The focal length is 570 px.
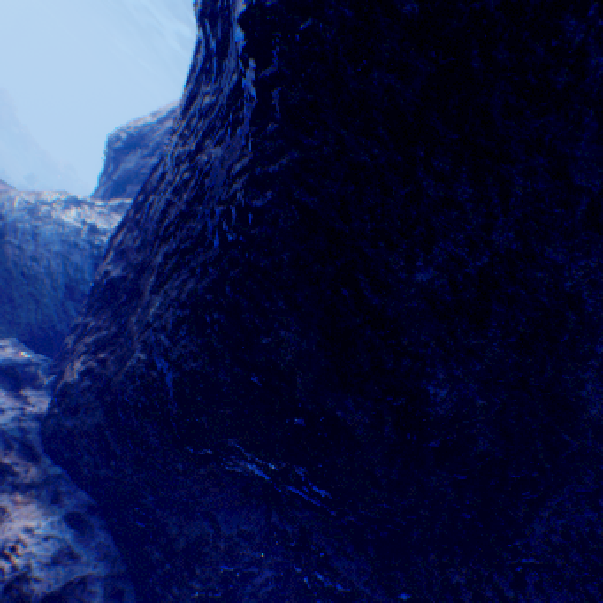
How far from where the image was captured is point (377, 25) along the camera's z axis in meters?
1.83

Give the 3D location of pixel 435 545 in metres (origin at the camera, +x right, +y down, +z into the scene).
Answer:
(0.66, 1.20, 2.70)

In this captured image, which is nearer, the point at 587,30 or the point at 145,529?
the point at 587,30

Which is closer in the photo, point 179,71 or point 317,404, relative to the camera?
point 317,404

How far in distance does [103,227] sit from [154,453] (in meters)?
2.99

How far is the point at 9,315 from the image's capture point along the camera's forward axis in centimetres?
519

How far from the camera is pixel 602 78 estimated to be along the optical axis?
178cm

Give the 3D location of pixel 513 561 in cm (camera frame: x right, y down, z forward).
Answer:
(97, 120, 255)

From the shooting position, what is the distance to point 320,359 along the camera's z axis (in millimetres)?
2407

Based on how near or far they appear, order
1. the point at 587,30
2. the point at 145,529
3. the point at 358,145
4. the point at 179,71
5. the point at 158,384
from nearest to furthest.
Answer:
1. the point at 587,30
2. the point at 358,145
3. the point at 158,384
4. the point at 145,529
5. the point at 179,71

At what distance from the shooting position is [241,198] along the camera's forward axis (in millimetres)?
2353

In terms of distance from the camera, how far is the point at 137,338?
319 cm

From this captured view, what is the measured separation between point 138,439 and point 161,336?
0.73 metres

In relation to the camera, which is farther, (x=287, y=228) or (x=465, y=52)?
(x=287, y=228)

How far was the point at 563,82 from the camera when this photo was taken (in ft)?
5.90

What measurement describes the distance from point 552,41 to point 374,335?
1.13 m

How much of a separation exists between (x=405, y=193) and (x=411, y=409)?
2.93 feet

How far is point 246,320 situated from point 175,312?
1.50 feet

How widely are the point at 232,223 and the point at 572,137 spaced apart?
1.28 meters

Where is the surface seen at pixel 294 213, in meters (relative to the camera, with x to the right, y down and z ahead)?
(-0.03, -0.33, 2.21)

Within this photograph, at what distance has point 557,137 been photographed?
1885 mm

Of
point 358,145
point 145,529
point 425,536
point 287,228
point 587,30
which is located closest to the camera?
point 587,30

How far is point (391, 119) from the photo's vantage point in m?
1.99
